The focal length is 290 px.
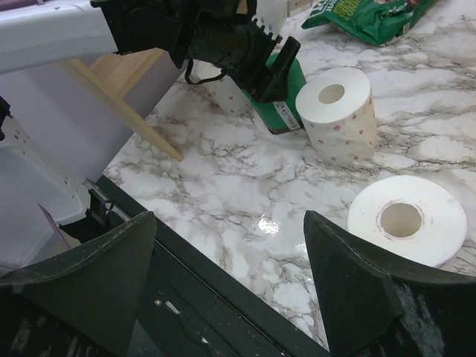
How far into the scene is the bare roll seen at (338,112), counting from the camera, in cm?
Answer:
Approximately 40.7 cm
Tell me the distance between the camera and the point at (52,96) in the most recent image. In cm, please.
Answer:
Approximately 69.6 cm
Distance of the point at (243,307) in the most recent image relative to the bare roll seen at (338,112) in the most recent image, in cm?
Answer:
Approximately 32.4 cm
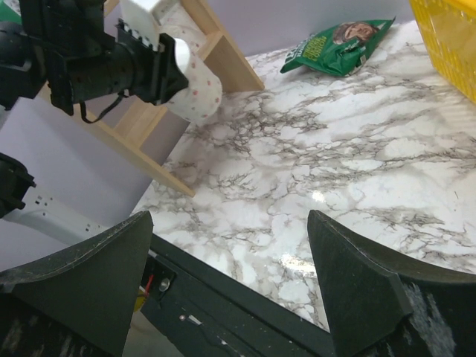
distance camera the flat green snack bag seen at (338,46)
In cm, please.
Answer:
Approximately 70.5 cm
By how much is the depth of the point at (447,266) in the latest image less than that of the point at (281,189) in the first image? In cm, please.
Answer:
14.4 cm
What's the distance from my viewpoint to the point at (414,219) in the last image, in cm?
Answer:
Approximately 43.8 cm
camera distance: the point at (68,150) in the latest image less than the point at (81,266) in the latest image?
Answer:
No
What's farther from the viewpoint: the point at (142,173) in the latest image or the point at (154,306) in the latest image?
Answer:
The point at (142,173) in the latest image
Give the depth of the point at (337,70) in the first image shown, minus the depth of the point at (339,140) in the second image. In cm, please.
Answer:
-15.8 cm
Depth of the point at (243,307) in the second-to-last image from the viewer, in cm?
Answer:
Approximately 45.0 cm
